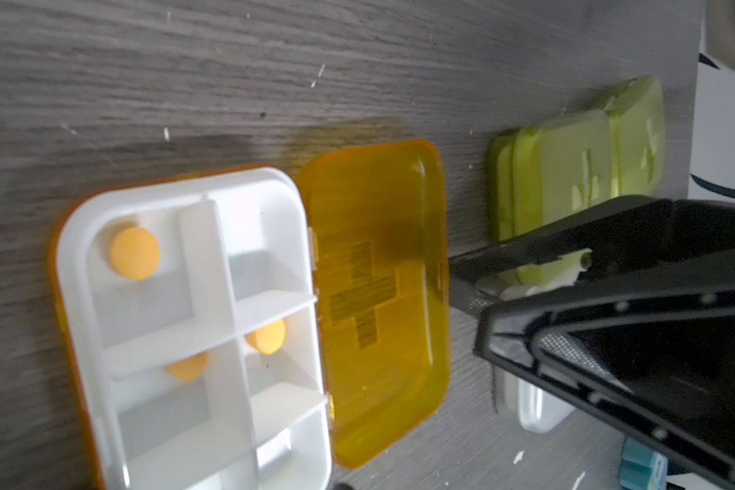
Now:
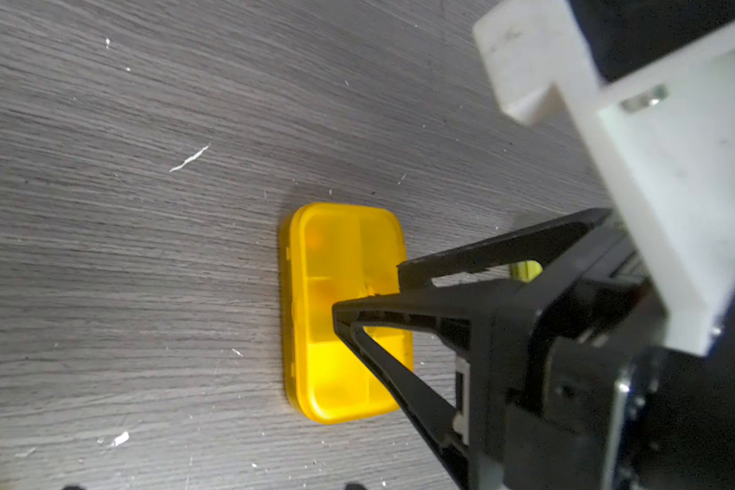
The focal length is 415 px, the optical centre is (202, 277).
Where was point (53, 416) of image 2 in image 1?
out of view
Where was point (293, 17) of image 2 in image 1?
out of view
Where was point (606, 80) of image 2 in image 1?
moved
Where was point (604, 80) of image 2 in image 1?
moved
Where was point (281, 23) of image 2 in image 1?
out of view
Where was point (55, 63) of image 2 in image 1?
out of view
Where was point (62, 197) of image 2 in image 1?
out of view
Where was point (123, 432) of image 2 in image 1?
out of view
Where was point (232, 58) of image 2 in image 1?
out of view
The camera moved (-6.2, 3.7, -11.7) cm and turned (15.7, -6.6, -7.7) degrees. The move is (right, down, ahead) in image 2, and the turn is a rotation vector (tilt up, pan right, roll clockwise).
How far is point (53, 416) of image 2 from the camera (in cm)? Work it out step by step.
Match in image 1: out of view, so can't triangulate
Depth ≈ 15.5 cm
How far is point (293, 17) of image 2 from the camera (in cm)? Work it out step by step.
Match in image 1: out of view, so can't triangulate
Depth ≈ 22.6 cm
